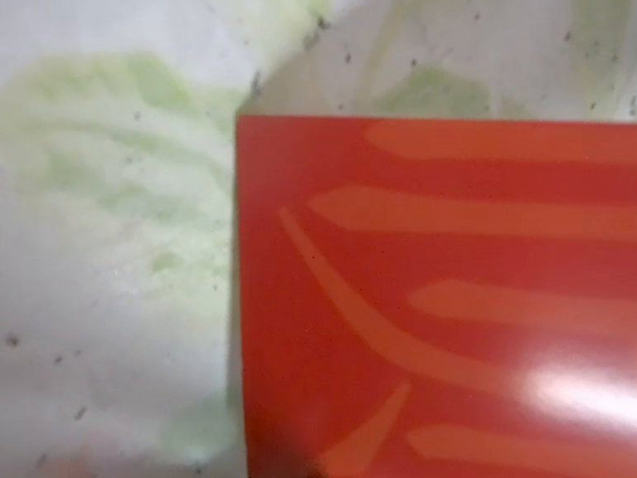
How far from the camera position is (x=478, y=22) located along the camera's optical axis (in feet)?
0.336

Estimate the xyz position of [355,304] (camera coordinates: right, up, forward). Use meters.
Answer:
(0.005, -0.009, 0.083)

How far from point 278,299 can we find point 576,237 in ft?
0.137

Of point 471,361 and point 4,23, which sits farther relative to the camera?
point 471,361

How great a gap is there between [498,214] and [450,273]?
0.010 m

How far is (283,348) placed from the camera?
8.6 centimetres

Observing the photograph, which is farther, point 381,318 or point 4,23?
point 381,318

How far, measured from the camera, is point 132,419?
8.0 centimetres

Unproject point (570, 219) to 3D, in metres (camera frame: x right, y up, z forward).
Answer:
(0.033, 0.003, 0.077)

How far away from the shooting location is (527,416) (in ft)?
0.292

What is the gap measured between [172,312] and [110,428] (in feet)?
0.057

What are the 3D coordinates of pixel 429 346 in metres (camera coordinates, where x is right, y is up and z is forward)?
(0.016, -0.015, 0.085)

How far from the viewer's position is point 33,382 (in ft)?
0.223

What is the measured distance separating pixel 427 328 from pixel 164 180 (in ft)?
0.140

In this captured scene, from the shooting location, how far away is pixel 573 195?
7.6cm

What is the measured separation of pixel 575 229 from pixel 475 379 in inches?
0.99

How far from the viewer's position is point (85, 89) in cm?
6.1

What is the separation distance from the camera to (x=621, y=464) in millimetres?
92

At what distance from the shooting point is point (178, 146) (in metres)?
0.071
